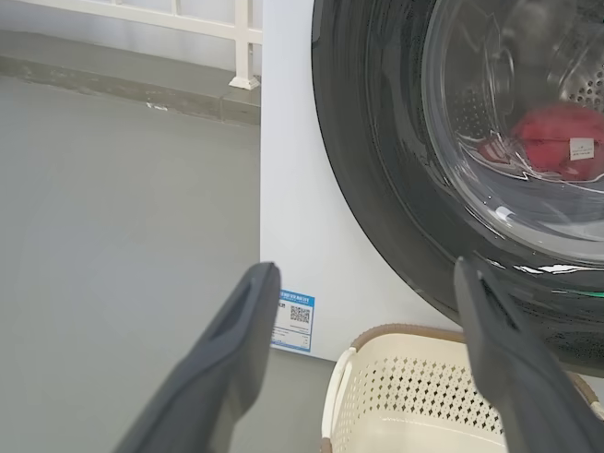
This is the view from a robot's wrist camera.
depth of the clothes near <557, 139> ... 17 inches.
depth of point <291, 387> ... 23 inches.
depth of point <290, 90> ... 16 inches.
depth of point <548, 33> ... 15 inches.
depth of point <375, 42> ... 14 inches.
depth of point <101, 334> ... 26 inches.
